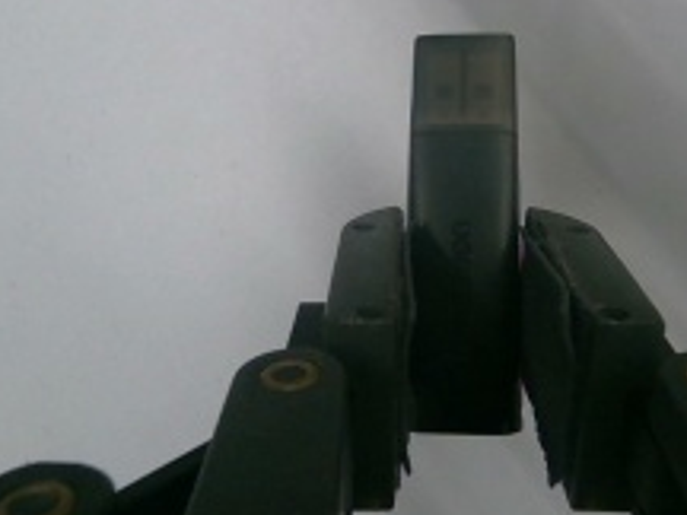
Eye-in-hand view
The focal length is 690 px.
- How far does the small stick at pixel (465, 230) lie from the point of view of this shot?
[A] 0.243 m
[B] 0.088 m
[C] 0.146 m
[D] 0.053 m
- [B] 0.088 m
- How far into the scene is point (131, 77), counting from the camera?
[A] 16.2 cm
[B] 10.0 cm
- [A] 16.2 cm
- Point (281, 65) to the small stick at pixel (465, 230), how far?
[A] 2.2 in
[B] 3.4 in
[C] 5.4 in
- [B] 3.4 in
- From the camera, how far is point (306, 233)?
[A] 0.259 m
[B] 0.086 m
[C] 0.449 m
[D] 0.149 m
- [D] 0.149 m
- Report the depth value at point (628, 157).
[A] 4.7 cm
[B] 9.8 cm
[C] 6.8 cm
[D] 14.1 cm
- [D] 14.1 cm
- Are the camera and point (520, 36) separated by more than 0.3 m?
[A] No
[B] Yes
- [A] No
